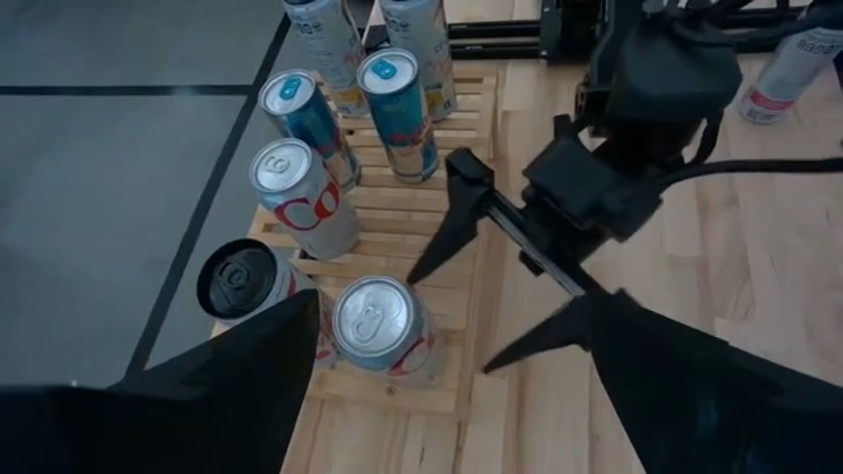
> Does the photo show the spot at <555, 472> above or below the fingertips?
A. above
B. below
B
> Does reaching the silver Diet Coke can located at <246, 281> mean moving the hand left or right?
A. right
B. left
B
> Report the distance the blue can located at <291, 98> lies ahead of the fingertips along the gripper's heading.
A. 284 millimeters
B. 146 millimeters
A
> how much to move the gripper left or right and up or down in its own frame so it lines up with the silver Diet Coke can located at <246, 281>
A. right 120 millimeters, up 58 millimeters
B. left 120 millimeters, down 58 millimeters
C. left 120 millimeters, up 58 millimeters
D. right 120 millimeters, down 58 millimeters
B
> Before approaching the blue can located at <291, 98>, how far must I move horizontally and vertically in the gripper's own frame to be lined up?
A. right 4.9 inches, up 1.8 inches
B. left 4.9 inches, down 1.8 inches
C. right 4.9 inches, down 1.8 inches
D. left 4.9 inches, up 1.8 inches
D
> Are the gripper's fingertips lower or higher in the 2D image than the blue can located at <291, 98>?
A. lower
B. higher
A
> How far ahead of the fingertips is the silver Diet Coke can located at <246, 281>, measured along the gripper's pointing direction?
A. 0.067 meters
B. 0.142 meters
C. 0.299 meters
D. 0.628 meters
B
